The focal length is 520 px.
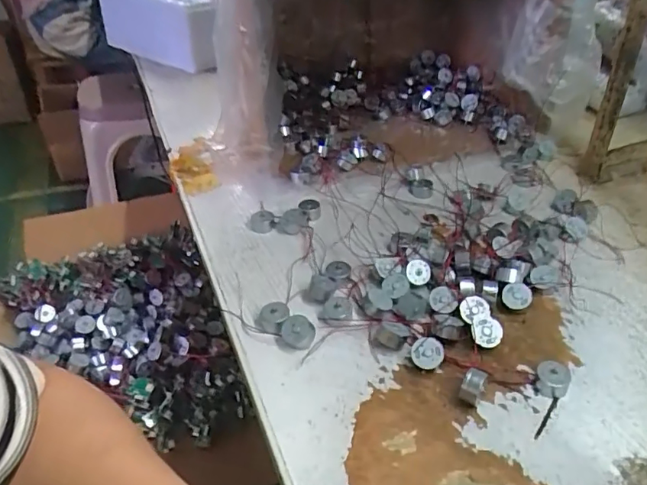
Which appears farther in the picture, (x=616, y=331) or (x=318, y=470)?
(x=616, y=331)

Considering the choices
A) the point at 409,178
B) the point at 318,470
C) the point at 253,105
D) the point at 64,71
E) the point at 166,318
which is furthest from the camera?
the point at 64,71

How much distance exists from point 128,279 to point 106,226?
22.7 centimetres

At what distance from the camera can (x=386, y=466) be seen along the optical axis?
325mm

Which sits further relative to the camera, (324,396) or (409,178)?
(409,178)

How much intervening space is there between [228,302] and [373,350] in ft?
0.440

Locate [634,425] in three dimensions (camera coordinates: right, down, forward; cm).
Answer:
(21.1, 12.4, 33.8)

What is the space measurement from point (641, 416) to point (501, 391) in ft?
0.309

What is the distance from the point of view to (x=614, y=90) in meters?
0.533

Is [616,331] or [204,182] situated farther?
[204,182]

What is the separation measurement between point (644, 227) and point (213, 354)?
514 mm

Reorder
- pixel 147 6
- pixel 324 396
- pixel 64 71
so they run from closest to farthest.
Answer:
1. pixel 324 396
2. pixel 147 6
3. pixel 64 71

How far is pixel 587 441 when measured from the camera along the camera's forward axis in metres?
0.330

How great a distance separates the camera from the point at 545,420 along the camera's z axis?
1.132 feet

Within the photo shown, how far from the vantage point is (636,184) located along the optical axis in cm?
58.6

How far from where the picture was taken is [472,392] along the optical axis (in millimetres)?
349

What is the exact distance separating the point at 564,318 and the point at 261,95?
35.6 centimetres

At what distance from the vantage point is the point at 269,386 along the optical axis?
14.98 inches

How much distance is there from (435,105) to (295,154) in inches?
8.76

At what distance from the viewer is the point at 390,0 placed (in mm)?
594

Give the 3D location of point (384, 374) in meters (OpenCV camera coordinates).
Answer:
(0.046, 0.098, 0.383)

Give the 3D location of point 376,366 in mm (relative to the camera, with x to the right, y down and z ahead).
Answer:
(40, 93, 389)

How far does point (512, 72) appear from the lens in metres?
0.614
